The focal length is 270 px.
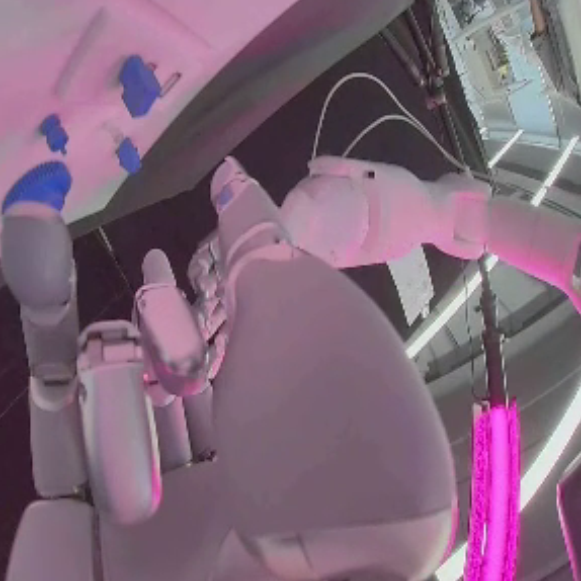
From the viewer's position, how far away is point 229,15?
0.510ft

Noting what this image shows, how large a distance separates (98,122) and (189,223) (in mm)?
767

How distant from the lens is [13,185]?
11.5 centimetres

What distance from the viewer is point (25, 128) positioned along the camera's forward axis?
0.306ft

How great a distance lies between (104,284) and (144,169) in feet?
1.975

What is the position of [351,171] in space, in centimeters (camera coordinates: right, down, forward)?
(6.7, -10.1, 28.0)

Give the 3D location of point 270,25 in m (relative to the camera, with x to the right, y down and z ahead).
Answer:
(-0.010, -0.200, 0.213)

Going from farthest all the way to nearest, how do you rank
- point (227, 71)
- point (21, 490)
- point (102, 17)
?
point (21, 490), point (227, 71), point (102, 17)

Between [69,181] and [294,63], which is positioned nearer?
[69,181]

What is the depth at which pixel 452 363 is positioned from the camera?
3023mm

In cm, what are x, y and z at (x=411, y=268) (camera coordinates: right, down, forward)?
(56.4, -8.2, 121.6)

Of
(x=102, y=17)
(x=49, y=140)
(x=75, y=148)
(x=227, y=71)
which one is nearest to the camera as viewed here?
(x=102, y=17)

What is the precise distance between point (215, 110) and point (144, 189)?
168 mm

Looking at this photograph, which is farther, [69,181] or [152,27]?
[69,181]

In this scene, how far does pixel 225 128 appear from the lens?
0.452 metres

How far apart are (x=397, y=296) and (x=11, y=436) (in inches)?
57.37

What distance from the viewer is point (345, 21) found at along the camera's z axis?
325 millimetres

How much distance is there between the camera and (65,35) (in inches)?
2.94

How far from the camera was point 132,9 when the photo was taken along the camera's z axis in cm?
9.4

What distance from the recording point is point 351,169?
0.281 metres

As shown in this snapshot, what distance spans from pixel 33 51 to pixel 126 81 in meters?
0.060

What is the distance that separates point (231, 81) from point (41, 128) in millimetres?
228

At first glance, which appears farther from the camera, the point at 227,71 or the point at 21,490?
the point at 21,490
